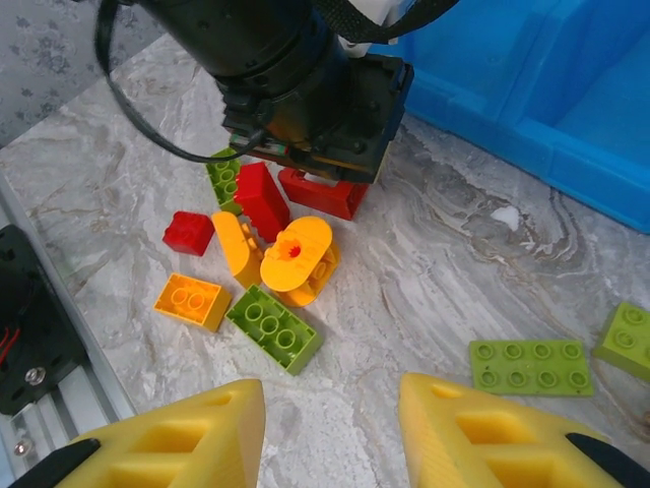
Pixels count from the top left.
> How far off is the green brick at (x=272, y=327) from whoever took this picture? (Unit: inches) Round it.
Close to 11 in.
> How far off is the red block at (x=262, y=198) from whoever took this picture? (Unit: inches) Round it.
11 in or so.
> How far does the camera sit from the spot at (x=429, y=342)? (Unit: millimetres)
Estimated at 262 mm.
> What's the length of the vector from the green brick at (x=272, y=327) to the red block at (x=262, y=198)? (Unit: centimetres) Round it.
Best guess: 9 cm.
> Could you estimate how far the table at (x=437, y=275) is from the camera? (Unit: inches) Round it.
11 in from the camera.
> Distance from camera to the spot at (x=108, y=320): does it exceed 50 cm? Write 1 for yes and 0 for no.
0
